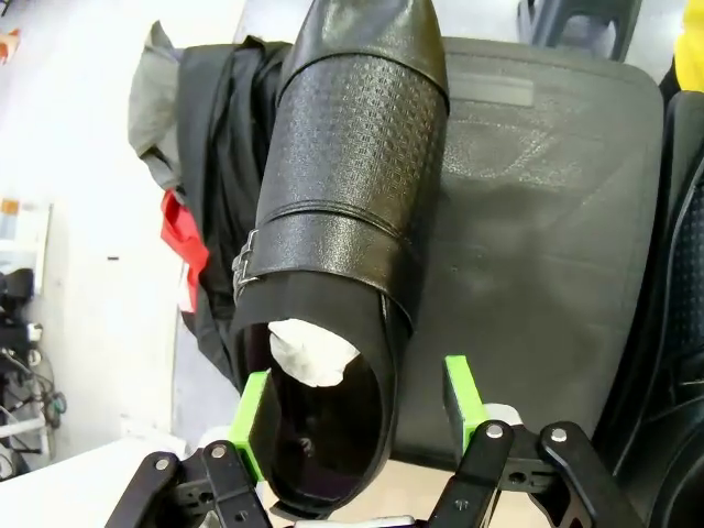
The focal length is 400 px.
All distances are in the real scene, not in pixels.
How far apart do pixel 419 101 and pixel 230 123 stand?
0.50 meters

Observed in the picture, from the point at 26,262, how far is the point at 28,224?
231mm

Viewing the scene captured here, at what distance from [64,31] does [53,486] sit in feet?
9.24

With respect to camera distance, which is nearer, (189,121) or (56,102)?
(189,121)

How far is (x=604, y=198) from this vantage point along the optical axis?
0.17 m

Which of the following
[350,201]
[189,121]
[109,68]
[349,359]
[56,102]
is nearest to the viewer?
[350,201]

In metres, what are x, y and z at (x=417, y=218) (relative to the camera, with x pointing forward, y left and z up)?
(0.152, -0.024, 0.020)

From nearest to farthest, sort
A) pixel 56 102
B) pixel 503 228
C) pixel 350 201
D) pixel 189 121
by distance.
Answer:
pixel 350 201
pixel 503 228
pixel 189 121
pixel 56 102

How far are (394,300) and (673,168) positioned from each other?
16.9cm

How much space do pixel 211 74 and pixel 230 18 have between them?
4.265ft

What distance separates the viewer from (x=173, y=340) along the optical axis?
1485 millimetres

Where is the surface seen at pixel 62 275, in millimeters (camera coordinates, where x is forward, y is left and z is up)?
(1731, 1568, -25)

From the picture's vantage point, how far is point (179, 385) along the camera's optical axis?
1467mm

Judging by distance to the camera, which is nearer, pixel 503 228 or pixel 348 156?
pixel 348 156

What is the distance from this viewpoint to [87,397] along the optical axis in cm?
165.8

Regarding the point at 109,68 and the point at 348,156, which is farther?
the point at 109,68

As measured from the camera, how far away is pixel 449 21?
3.663 feet

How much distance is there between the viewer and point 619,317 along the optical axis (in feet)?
0.61

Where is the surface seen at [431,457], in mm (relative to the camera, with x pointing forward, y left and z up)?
(239, -50, -122)

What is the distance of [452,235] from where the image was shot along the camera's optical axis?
207mm

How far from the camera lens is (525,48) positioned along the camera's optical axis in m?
0.17

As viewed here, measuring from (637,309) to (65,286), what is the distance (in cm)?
228.6

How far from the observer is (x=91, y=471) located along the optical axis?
1159 mm
